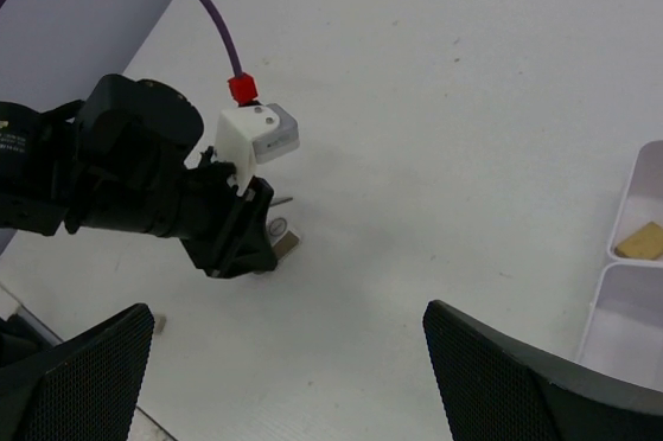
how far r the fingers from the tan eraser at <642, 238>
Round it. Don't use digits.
thirty-three centimetres

